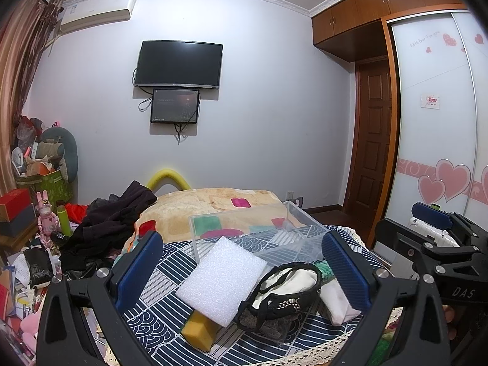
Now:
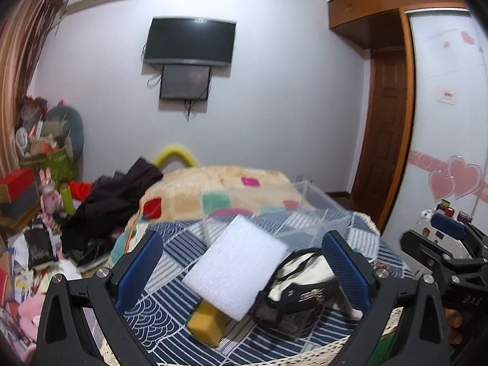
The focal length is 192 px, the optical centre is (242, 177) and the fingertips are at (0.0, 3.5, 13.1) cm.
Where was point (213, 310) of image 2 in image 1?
[203, 318]
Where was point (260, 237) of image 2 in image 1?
[242, 254]
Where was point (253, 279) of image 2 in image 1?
[237, 291]
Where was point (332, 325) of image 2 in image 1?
[315, 331]
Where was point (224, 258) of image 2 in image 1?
[211, 273]
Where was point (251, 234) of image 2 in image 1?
[234, 253]
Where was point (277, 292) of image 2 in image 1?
[259, 302]
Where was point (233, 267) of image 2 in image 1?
[218, 281]
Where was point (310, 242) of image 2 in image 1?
[293, 257]
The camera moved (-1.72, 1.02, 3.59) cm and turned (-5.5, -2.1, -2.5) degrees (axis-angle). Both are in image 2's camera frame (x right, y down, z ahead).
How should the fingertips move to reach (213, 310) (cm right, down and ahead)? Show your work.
In image 1: (203, 318)
Lens distortion: too large to triangulate
Depth ≈ 18.3 cm
Right of the camera ≈ -3.5 cm
Down from the camera ≈ 15.4 cm
Offset = (right, down, depth) − fingertips = (-3.5, 15.4, 18.3) − (0.0, 3.5, 13.1) = (-3.5, 11.9, 5.2) cm
Between the fingers? no
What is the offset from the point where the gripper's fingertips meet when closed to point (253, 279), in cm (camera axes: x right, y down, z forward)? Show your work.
In image 1: (237, 291)
Lens distortion: too large to triangulate
Depth ≈ 19.4 cm
Right of the camera ≈ 1.2 cm
Down from the camera ≈ 11.4 cm
Offset = (right, down, depth) − fingertips = (1.2, 11.4, 19.4) − (0.0, 3.5, 13.1) = (1.2, 7.9, 6.3) cm
Between the fingers? no
